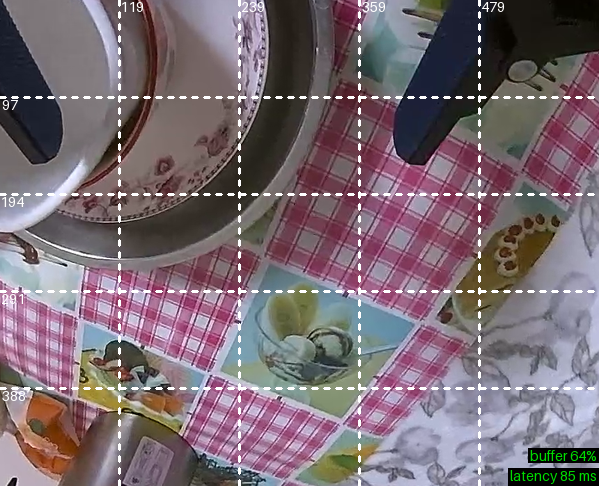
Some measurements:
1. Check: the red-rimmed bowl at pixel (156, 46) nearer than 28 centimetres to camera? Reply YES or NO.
YES
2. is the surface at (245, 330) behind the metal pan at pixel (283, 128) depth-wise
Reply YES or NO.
YES
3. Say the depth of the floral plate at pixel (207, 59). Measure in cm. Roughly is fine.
19 centimetres
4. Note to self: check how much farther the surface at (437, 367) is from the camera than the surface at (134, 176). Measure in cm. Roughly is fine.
10 centimetres
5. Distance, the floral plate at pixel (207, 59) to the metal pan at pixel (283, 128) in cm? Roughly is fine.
5 centimetres
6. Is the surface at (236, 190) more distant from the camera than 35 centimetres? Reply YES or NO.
NO
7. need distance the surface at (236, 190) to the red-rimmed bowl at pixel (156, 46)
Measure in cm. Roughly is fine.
8 centimetres
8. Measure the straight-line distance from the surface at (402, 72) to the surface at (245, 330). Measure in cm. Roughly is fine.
21 centimetres
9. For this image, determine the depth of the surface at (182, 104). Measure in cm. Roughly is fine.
20 centimetres
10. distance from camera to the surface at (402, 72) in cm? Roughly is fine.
22 centimetres
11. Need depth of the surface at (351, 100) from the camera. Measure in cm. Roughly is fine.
23 centimetres
